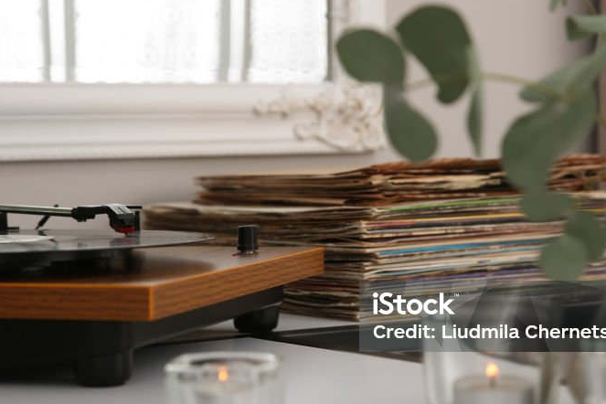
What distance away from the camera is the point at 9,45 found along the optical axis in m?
1.33

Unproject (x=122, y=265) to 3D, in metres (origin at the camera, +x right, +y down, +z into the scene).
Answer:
(-0.14, 0.05, 0.85)

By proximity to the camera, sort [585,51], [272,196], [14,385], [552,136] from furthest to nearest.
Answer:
1. [585,51]
2. [272,196]
3. [14,385]
4. [552,136]

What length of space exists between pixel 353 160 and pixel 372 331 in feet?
1.98

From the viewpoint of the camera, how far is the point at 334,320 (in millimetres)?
1122

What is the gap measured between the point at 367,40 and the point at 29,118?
80 centimetres

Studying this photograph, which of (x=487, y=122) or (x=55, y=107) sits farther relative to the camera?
(x=487, y=122)

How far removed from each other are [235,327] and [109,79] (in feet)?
1.62

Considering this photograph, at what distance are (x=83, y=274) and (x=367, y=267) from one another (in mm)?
378

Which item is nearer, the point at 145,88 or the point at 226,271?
the point at 226,271

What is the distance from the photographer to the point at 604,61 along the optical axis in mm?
605

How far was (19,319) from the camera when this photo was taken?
2.48 feet

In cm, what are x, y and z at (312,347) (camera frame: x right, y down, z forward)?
(1, 13, 97)

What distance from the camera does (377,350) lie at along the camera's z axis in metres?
0.95

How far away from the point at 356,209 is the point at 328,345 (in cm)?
18

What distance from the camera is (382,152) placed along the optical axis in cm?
165

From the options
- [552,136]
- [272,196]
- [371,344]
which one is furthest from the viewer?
[272,196]

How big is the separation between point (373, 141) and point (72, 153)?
1.58 ft

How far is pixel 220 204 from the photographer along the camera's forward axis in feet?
4.24

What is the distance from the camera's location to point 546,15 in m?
1.87

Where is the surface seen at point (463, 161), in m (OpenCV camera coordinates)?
(0.18, -0.05, 1.20)

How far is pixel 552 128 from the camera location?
0.57 meters

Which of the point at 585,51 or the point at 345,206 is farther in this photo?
the point at 585,51
